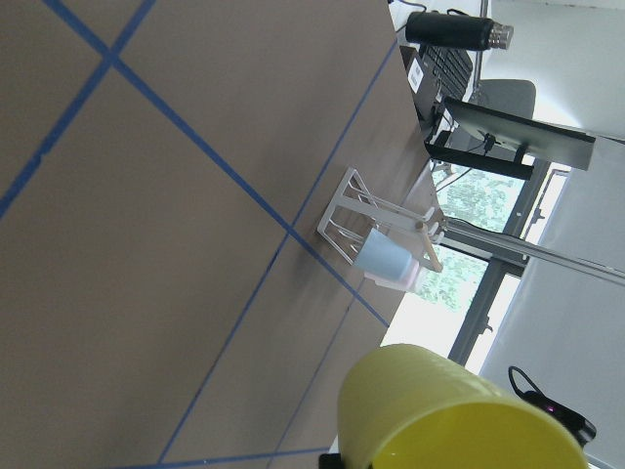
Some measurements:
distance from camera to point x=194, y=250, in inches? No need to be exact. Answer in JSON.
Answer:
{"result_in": 22}
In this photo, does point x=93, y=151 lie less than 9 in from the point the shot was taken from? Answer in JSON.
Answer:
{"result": false}
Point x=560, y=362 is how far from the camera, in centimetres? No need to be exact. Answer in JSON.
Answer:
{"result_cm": 236}
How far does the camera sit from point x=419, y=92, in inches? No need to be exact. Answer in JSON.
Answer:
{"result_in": 42}
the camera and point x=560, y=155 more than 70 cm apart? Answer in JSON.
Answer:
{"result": true}
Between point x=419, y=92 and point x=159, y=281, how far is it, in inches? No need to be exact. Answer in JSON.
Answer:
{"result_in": 31}
